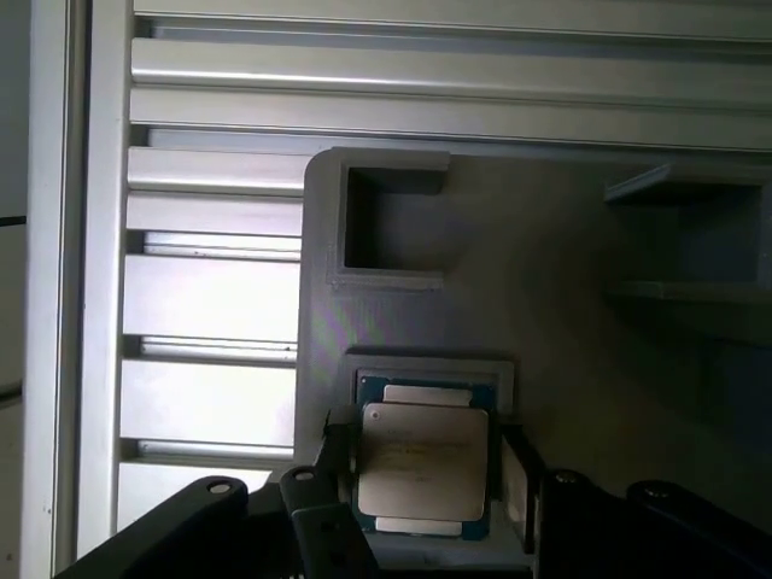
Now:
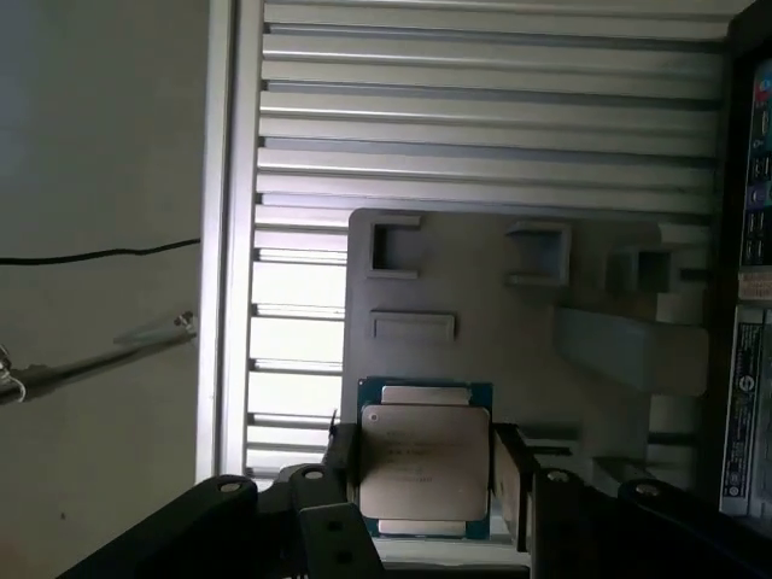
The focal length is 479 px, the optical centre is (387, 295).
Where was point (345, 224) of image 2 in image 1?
[298, 185]
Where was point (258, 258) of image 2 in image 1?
[137, 250]
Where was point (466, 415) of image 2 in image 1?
moved
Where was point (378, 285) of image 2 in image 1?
[362, 300]
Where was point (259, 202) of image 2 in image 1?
[138, 142]
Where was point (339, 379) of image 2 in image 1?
hidden
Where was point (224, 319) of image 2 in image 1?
[76, 363]
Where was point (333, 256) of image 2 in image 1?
[277, 244]
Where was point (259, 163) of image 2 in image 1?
[136, 69]
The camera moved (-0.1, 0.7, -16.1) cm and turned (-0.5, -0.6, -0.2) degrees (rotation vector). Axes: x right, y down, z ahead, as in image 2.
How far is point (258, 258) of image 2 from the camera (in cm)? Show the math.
Match in image 1: (137, 250)
Lens distortion: small
Without the rotation = (137, 250) rotated by (0.5, 0.6, 0.2) degrees = (143, 245)
Disparity in x = 143 - 258 = -115 px
Pixels from centre = 143 - 387 = -244 px
Depth = (focal length * move right - pixels from centre * move ahead) / disparity = (479 * (-0.1) - (-244) * (-16.1)) / (-115) = (-47.9 - 3928.4) / (-115) = -3976.3 / (-115) = 34.6 cm
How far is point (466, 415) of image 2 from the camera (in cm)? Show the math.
Match in image 1: it moved, so can't triangulate
Depth by eye ≈ 15.7 cm
